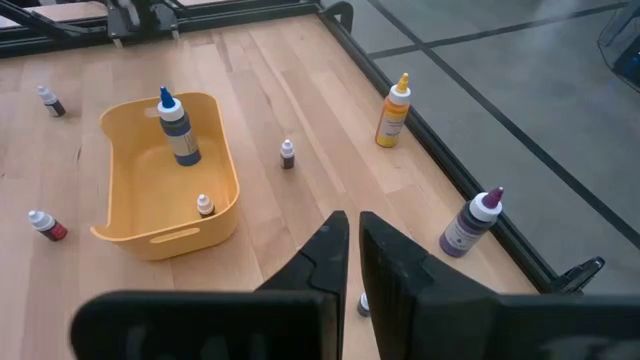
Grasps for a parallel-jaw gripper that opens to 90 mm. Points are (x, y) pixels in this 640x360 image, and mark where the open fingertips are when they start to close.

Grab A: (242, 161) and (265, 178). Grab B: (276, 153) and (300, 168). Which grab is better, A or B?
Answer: B

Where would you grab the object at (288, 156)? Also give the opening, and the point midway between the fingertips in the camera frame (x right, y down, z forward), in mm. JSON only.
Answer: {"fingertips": [[272, 161], [304, 158]], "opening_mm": 45, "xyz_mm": [-42, -28, 457]}

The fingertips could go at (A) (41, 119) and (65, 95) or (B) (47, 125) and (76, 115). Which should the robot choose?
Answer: A

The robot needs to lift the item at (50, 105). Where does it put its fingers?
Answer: [[40, 112], [68, 101]]

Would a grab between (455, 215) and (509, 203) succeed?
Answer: Yes

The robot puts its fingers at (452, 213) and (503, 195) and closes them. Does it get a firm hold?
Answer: Yes

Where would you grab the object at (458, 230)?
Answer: [[461, 196], [504, 226]]

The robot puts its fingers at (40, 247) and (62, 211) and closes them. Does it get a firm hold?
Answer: Yes

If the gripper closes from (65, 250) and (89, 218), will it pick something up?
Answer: No

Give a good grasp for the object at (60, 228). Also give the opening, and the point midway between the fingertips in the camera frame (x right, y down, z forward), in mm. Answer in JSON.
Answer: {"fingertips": [[34, 242], [68, 217]], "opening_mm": 40, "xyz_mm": [-304, 57, 369]}

